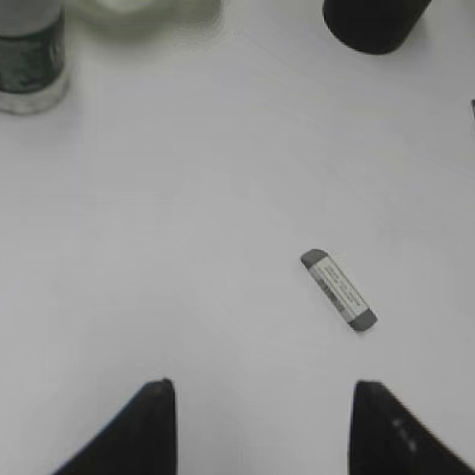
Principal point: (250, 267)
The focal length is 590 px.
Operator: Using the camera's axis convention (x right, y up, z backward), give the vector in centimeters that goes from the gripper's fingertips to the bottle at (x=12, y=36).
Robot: (-13.3, 15.8, -20.5)
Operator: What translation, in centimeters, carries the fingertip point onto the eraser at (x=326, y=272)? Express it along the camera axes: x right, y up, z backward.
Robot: (4.8, 2.8, -27.1)
